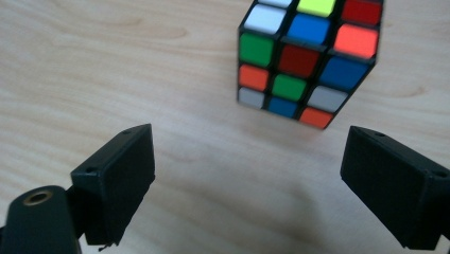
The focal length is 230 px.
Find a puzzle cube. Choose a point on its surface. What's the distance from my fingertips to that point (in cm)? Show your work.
Where the fingertips would meet: at (242, 140), depth ≈ 11.2 cm
Puzzle cube: at (308, 39), depth ≈ 9.2 cm
Ahead = object depth − fingertip depth = 9.2 − 11.2 = -2.0 cm
Right of the fingertips ≈ 2.5 cm
Down from the fingertips ≈ -4.2 cm
Total distance = √(ahead² + right² + down²) = √((-2.0)² + 2.5² + (-4.2)²) = 5.3 cm
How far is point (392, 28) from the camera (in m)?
0.17
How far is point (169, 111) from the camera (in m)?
0.14
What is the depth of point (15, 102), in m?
0.15
